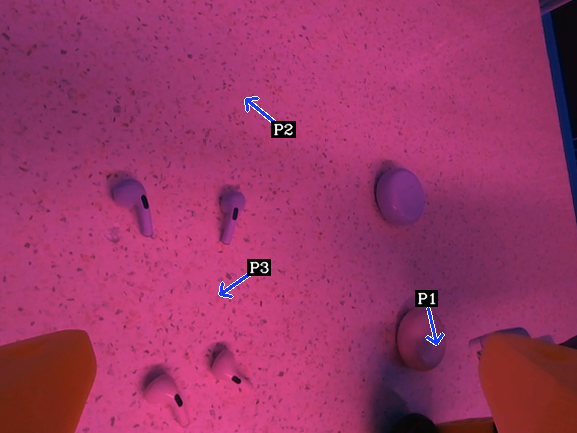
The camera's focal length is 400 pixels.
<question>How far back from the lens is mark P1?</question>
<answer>around 32.5 cm</answer>
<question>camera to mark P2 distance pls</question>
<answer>around 27.3 cm</answer>
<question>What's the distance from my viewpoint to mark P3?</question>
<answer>around 24.3 cm</answer>
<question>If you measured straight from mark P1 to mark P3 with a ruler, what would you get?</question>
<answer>around 19.0 cm</answer>
